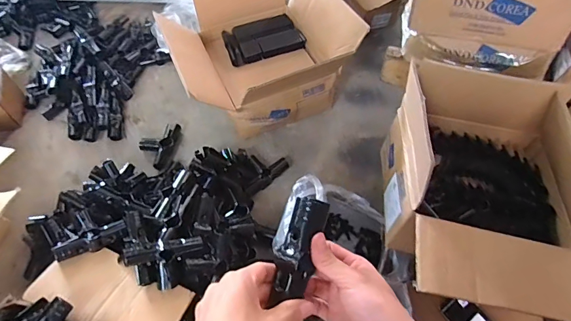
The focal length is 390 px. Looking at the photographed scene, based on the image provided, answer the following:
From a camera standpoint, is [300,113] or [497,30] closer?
[497,30]

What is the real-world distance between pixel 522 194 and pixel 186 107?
856 mm

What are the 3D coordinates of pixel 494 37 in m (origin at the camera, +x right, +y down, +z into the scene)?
(0.457, -0.269, 0.849)

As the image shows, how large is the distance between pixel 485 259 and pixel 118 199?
0.700m

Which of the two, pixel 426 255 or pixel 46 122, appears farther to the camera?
pixel 46 122

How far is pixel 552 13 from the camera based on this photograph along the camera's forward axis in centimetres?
77.1

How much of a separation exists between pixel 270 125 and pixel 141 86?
0.430 meters

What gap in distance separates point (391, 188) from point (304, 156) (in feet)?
0.919

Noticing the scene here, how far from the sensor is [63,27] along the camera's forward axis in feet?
4.180

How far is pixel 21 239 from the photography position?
2.788 ft

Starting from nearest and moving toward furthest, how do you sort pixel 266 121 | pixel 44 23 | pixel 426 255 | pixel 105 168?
1. pixel 426 255
2. pixel 105 168
3. pixel 266 121
4. pixel 44 23

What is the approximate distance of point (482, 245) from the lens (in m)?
0.644

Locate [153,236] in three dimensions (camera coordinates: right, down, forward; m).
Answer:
(-0.244, 0.141, 0.719)

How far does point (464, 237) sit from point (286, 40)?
2.507ft

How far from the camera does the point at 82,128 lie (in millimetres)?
1026

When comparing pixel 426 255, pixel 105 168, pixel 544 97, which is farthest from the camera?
pixel 105 168

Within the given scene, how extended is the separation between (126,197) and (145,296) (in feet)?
0.728

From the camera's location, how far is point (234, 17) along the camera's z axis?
3.733 feet

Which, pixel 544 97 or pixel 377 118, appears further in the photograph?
pixel 377 118

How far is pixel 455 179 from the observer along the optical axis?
796 mm

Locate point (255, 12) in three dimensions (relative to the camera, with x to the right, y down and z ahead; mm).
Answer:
(-90, -439, 1151)

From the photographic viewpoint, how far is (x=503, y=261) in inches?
25.26

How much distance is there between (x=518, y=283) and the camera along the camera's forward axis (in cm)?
62.9
